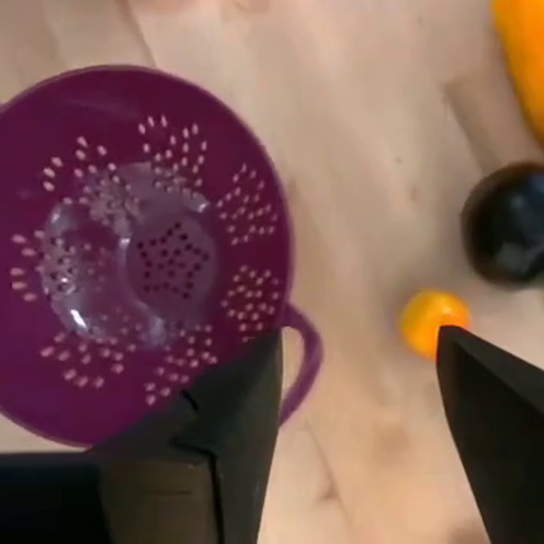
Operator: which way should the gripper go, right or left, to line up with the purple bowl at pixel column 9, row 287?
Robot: Left
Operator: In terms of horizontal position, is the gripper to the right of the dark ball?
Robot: No
